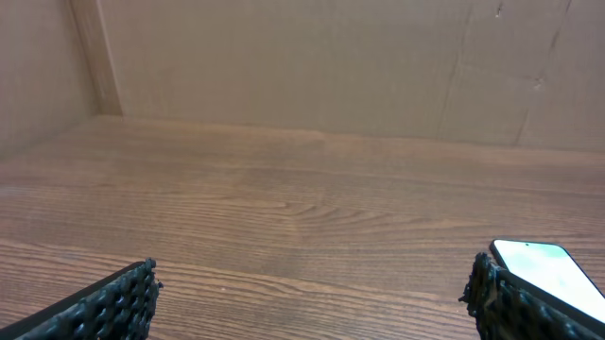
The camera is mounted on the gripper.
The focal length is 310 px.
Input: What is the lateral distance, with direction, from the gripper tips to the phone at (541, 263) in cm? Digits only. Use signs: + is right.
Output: +24.5
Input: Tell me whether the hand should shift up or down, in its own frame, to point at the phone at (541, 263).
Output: down
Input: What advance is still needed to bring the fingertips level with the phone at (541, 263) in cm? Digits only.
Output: 16.9
